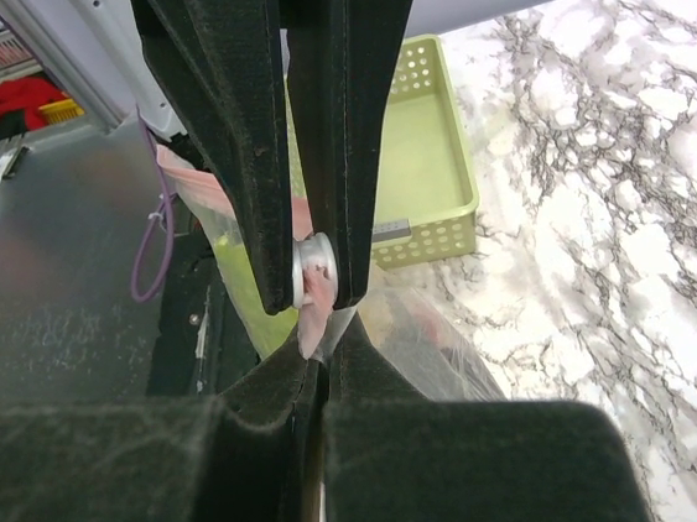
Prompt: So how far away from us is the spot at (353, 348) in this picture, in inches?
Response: 4.2 in.

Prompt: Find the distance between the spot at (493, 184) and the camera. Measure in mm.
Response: 537 mm.

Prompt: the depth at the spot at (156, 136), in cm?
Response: 54.6 cm.

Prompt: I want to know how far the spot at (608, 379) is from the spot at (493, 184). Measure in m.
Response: 0.238 m.

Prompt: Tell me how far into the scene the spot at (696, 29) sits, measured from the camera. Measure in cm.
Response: 58.3 cm.

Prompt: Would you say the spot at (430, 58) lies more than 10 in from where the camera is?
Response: Yes.

